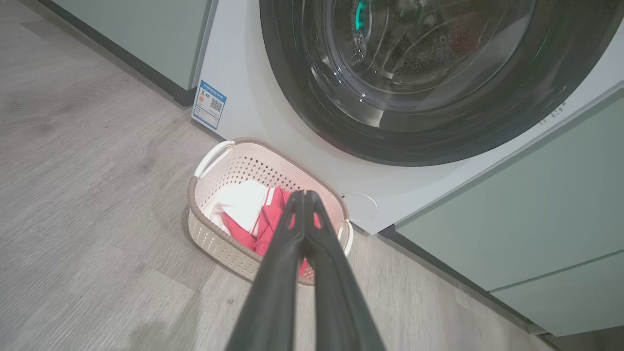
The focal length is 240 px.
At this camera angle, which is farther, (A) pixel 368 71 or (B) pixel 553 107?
(A) pixel 368 71

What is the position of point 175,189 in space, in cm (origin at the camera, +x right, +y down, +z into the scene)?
(-31.0, 0.9, 53.6)

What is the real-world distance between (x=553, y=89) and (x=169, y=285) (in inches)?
28.01

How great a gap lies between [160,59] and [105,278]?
0.491 metres

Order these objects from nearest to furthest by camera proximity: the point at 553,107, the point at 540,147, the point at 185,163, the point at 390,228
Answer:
the point at 553,107 → the point at 540,147 → the point at 185,163 → the point at 390,228

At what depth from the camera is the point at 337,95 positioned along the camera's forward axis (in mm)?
457

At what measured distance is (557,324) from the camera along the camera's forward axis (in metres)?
0.806

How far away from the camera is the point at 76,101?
0.532 metres

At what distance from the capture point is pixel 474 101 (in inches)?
15.62

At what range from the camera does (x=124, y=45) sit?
559 millimetres

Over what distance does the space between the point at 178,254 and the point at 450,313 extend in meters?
0.834

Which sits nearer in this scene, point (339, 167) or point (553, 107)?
point (553, 107)

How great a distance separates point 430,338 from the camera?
0.669m

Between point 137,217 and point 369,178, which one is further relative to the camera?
point 369,178

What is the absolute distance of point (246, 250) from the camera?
0.372 meters

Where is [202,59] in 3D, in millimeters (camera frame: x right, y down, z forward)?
(-244, -282, 524)

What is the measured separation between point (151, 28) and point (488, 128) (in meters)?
0.717

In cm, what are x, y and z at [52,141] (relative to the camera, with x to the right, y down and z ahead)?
(-53.1, -8.9, 45.9)

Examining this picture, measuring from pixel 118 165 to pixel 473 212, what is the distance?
834 mm

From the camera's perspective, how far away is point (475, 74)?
0.402m

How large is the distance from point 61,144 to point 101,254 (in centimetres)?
26.0

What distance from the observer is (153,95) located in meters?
0.655

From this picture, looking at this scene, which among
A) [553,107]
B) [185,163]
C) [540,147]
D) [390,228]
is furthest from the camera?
[390,228]
